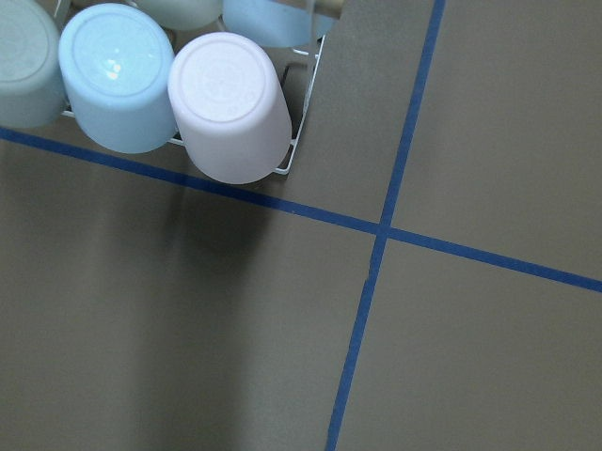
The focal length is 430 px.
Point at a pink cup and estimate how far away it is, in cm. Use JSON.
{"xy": [230, 104], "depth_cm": 22.6}
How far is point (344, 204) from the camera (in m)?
0.385
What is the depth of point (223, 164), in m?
0.267
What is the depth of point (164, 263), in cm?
37.7
